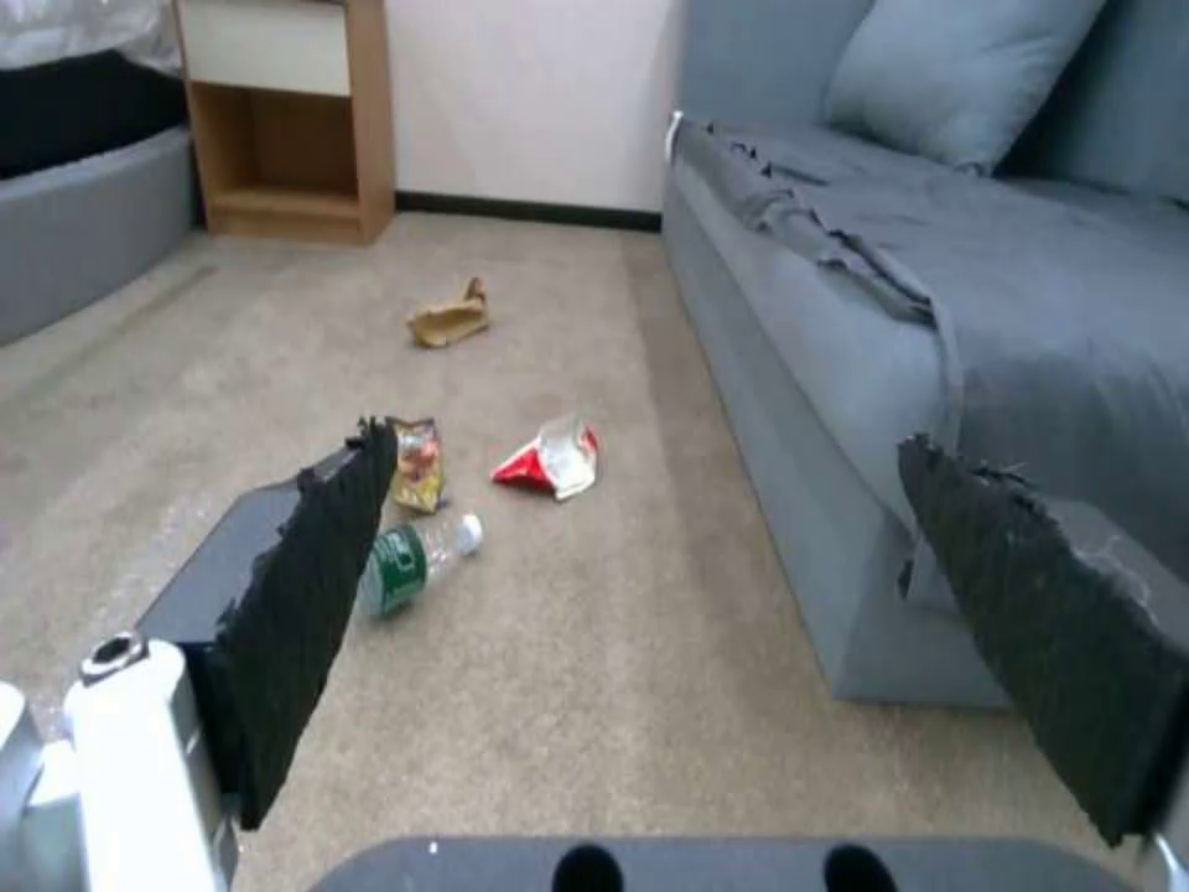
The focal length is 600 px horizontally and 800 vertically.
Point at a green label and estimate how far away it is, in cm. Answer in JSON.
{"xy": [398, 549], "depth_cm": 62.6}
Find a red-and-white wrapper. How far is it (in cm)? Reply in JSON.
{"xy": [559, 462], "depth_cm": 85.8}
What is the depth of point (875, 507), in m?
0.531
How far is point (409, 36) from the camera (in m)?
1.690
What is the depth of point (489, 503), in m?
0.813
